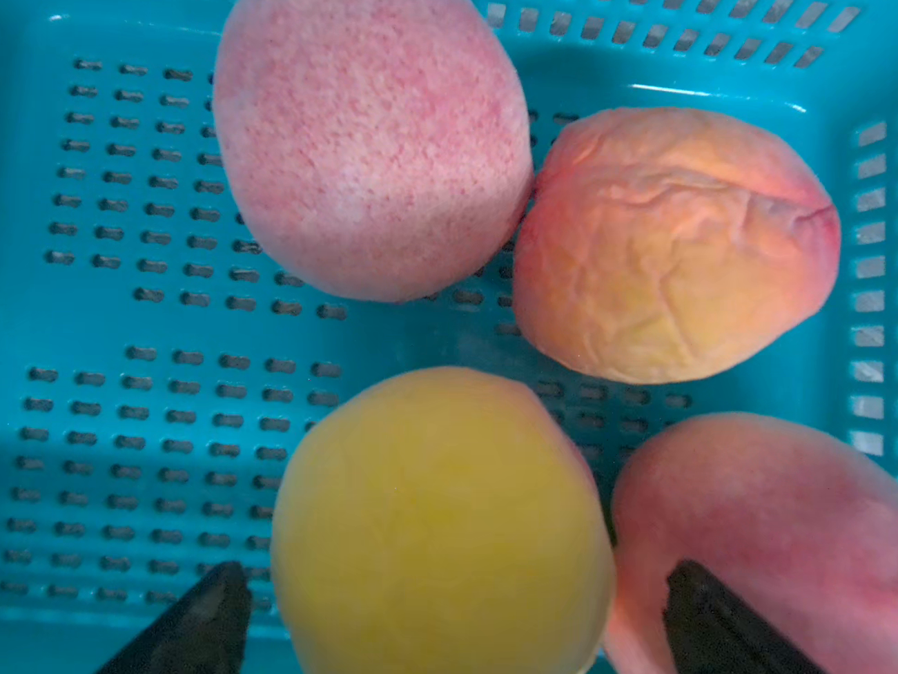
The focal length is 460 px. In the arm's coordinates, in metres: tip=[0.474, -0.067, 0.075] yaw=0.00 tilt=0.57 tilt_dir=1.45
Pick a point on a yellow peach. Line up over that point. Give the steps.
Yellow peach: at (440, 560)
Where the gripper would land: (461, 589)
Gap right in the image ≈ -0.005 m
Gap up in the image ≈ 0.011 m
Image right, in the arm's axes = (cos(yaw), sin(yaw)) = (cos(0.00), sin(0.00)) = (1.000, 0.000)
Image up, in the arm's axes = (-sin(yaw), cos(yaw)) = (0.000, 1.000)
Move = gap right · image right + gap up · image up = -0.005 · (1.000, 0.000) + 0.011 · (0.000, 1.000) = (-0.005, 0.011) m
Goal = tip + move = (0.474, -0.067) + (-0.005, 0.011) = (0.469, -0.056) m
Distance to move = √((-0.005)² + 0.011²) = 0.012 m
Already lined up (within 0.02 m)? 0.012 < 0.02, so yes
